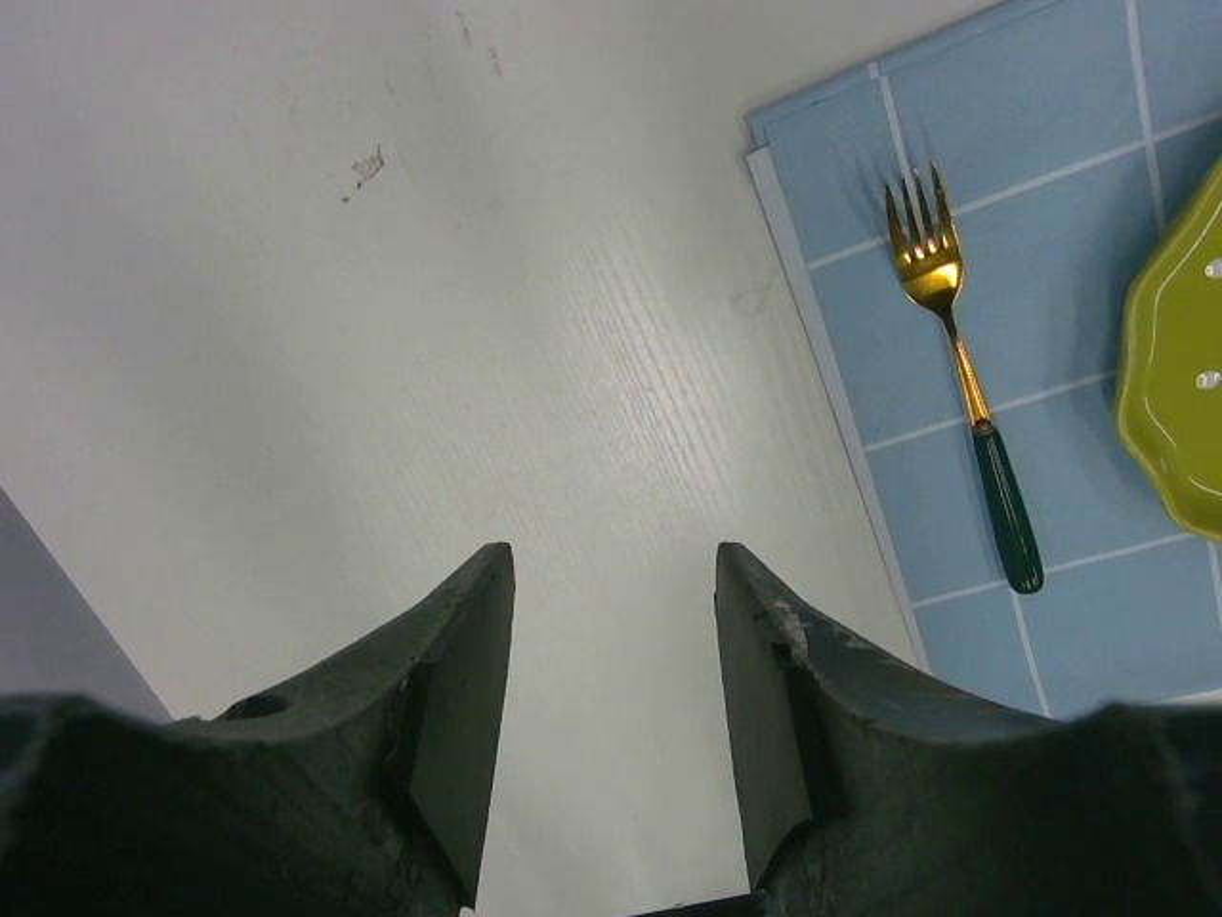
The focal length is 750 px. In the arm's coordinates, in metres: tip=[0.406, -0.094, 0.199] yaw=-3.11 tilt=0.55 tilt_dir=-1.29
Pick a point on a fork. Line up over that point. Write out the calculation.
Fork: pixel (927, 253)
Where the gripper would land: (678, 358)
Error right in the picture: about 0.094 m
Error up in the picture: about 0.045 m
Picture right, in the arm's axes = (cos(yaw), sin(yaw)) = (cos(-3.11), sin(-3.11)) = (-1.000, -0.032)
Picture up, in the arm's axes = (-sin(yaw), cos(yaw)) = (0.032, -1.000)
Move = error right * picture right + error up * picture up = 0.094 * (-1.000, -0.032) + 0.045 * (0.032, -1.000) = (-0.093, -0.048) m
Target = tip + move = (0.406, -0.094) + (-0.093, -0.048) = (0.313, -0.142) m
Distance to move = sqrt((-0.093)^2 + (-0.048)^2) = 0.105 m
Lined up already (within 0.02 m)? 0.105 >= 0.02, so no
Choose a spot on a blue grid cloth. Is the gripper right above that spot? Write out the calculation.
Blue grid cloth: pixel (1066, 115)
Where the gripper would land: (678, 358)
Error right in the picture: about 0.139 m
Error up in the picture: about 0.094 m
Picture right, in the arm's axes = (cos(yaw), sin(yaw)) = (cos(-3.11), sin(-3.11)) = (-1.000, -0.032)
Picture up, in the arm's axes = (-sin(yaw), cos(yaw)) = (0.032, -1.000)
Move = error right * picture right + error up * picture up = 0.139 * (-1.000, -0.032) + 0.094 * (0.032, -1.000) = (-0.136, -0.098) m
Target = tip + move = (0.406, -0.094) + (-0.136, -0.098) = (0.270, -0.192) m
Distance to move = sqrt((-0.136)^2 + (-0.098)^2) = 0.168 m
Lined up (within 0.02 m)? 0.168 >= 0.02, so no
